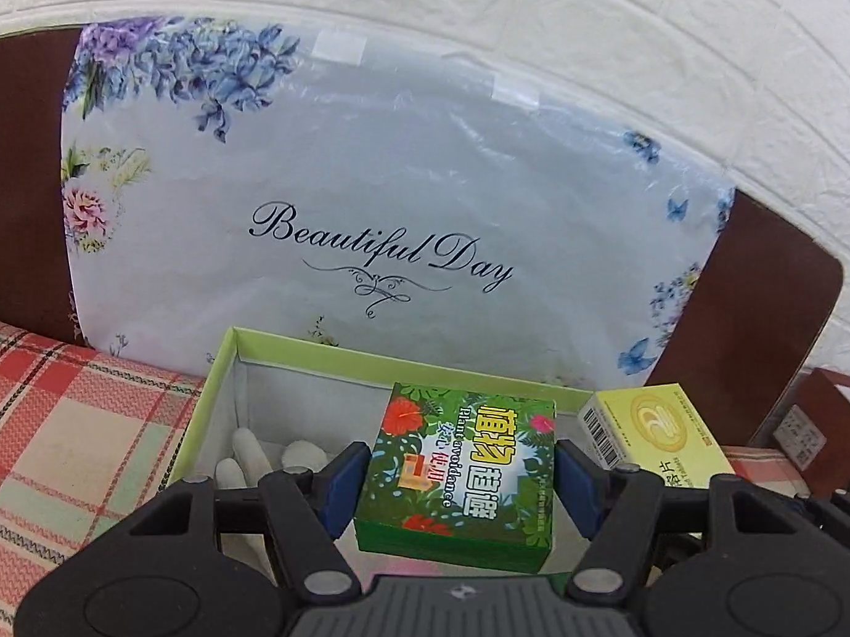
Suppose the yellow medicine box located at [651, 427] gets flicked horizontally so it crosses the whole picture before leaving. Does it go right or left?

left

With pixel columns counted from the left edge, is the centre column minus the yellow medicine box located at [651, 427]'s column positive or negative?

negative

From which side should air be blown at the brown box located at [846, 433] to move it toward the photo's middle, left or right?

right

